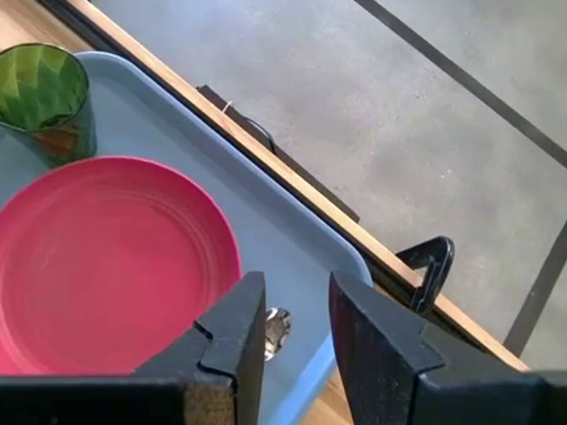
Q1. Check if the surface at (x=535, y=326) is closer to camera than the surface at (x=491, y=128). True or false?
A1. true

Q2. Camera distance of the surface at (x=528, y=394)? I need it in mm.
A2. 41 mm

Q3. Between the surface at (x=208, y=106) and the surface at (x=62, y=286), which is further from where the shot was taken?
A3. the surface at (x=208, y=106)

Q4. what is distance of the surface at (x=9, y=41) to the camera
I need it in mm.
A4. 479 mm

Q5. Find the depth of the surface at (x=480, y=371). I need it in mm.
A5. 61 mm

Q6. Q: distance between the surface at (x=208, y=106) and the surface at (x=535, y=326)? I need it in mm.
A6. 1464 mm

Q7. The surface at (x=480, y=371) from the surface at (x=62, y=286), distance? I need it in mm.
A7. 425 mm

